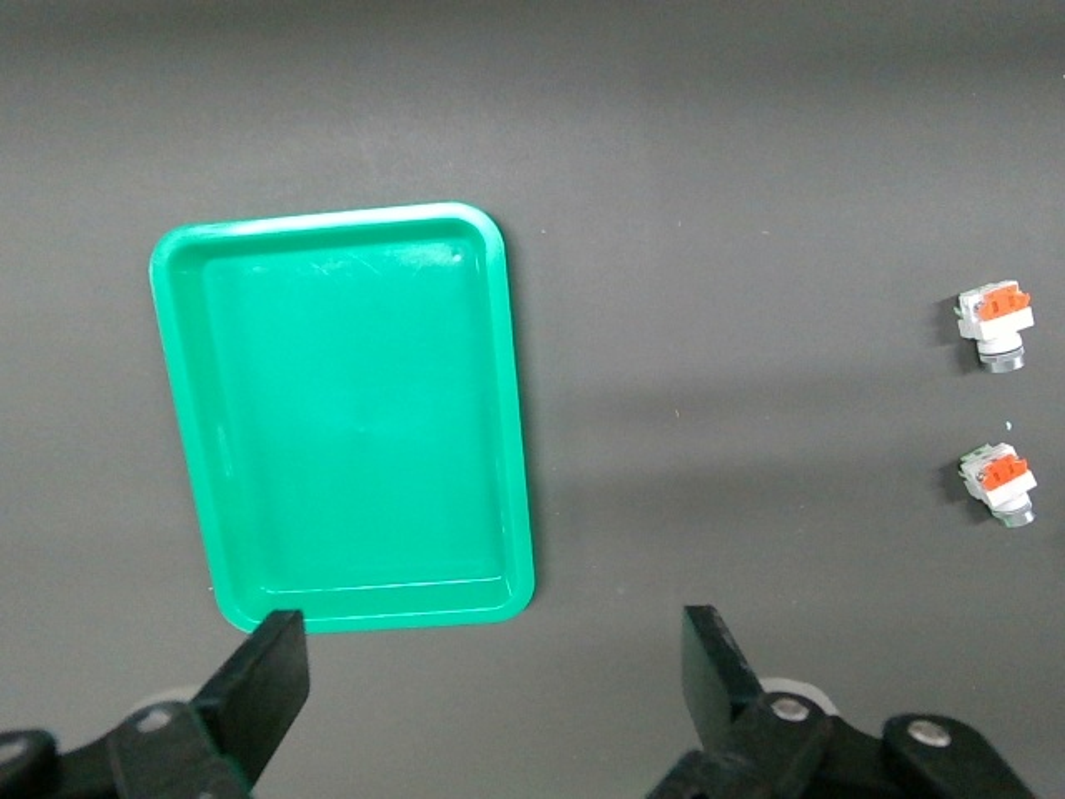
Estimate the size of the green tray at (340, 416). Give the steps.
Real size ≈ 33.1 cm
Edges: (324, 213), (361, 629)
Size in the image = √((361 - 324)² + (629 - 213)²) = 418 px
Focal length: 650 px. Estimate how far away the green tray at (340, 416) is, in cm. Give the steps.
Distance = focal length · real size / size in the image = 650 · 33.1 / 418 = 51.5 cm
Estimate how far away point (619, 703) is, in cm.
57.8
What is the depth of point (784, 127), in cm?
46.8
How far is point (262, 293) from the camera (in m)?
0.50
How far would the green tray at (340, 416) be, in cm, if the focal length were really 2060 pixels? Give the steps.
Distance = focal length · real size / size in the image = 2060 · 33.1 / 418 = 163.1 cm
